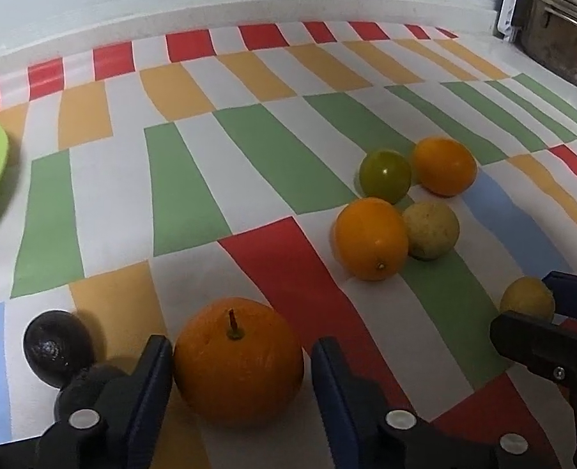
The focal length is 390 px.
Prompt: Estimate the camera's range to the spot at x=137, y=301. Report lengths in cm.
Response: Approx. 14.8 centimeters.

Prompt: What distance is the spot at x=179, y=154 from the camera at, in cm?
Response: Approx. 22.0 centimeters.

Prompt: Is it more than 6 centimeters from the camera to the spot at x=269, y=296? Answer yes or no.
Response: Yes.

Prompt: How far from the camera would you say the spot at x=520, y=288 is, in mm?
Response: Approx. 143 millimeters.

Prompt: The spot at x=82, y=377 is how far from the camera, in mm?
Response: Approx. 101 millimeters.

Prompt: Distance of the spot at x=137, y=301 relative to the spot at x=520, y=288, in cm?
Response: Approx. 15.8 centimeters.

